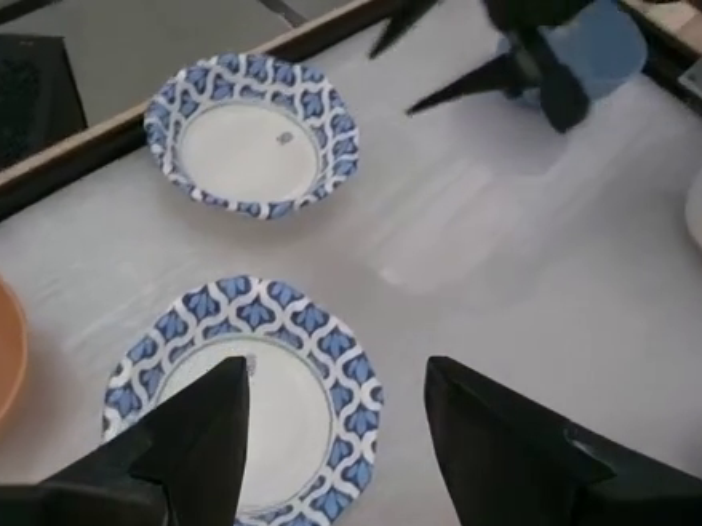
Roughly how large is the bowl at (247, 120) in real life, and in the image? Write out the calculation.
True span ≈ 18.6 cm
Edge pixels: (147, 136), (357, 136)
Span in pixels = 357 − 147 = 210 px
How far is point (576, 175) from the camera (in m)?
0.558
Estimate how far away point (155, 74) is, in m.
1.701
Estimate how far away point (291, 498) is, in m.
0.361
